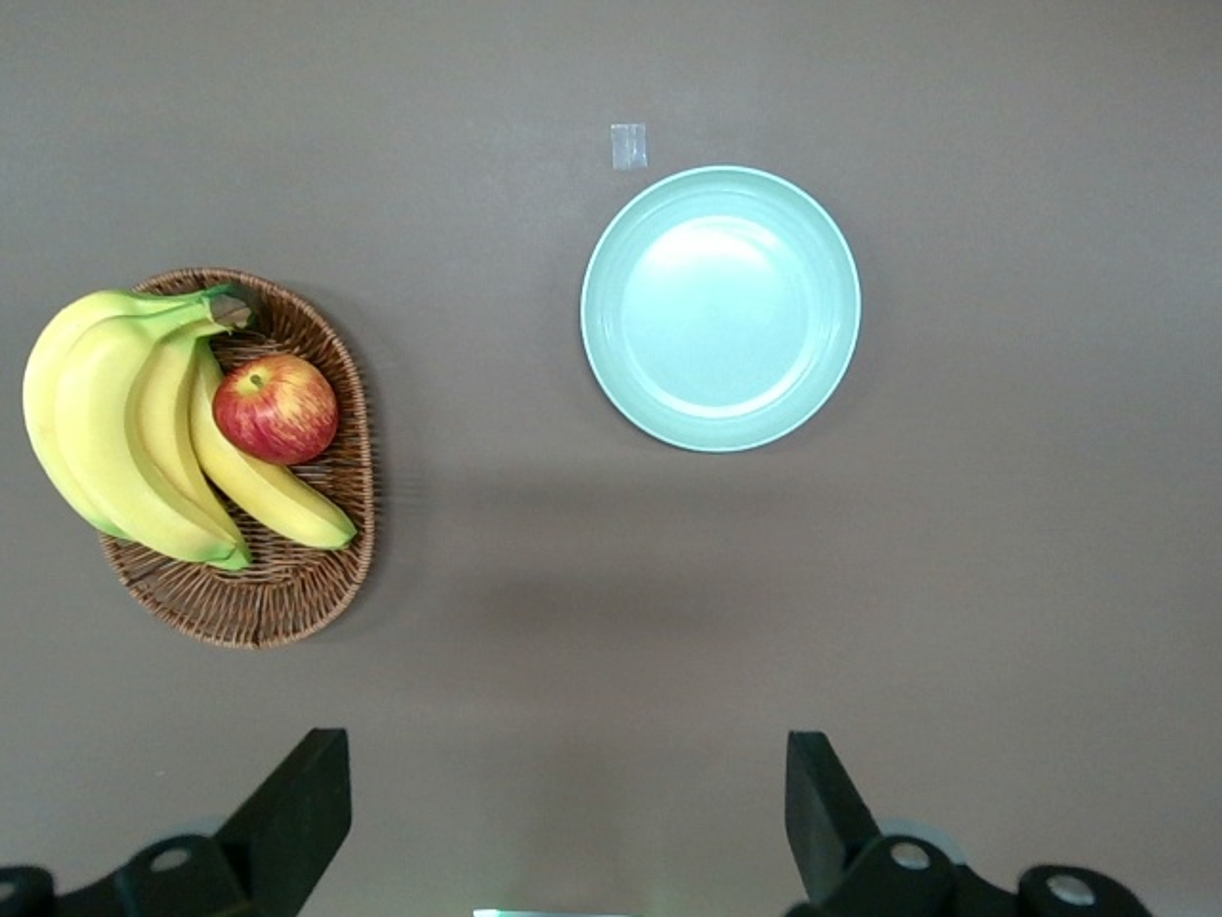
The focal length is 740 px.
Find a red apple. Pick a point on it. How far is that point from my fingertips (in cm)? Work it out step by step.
Where the fingertips would meet: at (570, 746), depth ≈ 16.4 cm
Red apple: at (273, 405), depth ≈ 48.6 cm
Forward = object depth − fingertip depth = 48.6 − 16.4 = 32.2 cm
Right of the fingertips ≈ -21.6 cm
Down from the fingertips ≈ -10.2 cm
Total distance = √(forward² + right² + down²) = √(32.2² + (-21.6)² + (-10.2)²) = 40.1 cm
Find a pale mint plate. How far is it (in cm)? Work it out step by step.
Location: (718, 295)
Opposite edges: (720, 167), (720, 451)
Size in pixels = 451 − 167 = 284 px
Physical size ≈ 19.9 cm
Depth = focal length × physical size ÷ size in pixels = 740 × 19.9 ÷ 284 = 51.9 cm
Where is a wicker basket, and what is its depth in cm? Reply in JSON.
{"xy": [294, 591], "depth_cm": 56.8}
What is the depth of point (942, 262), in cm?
53.9
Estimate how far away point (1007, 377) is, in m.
0.56
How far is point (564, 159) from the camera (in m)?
0.52
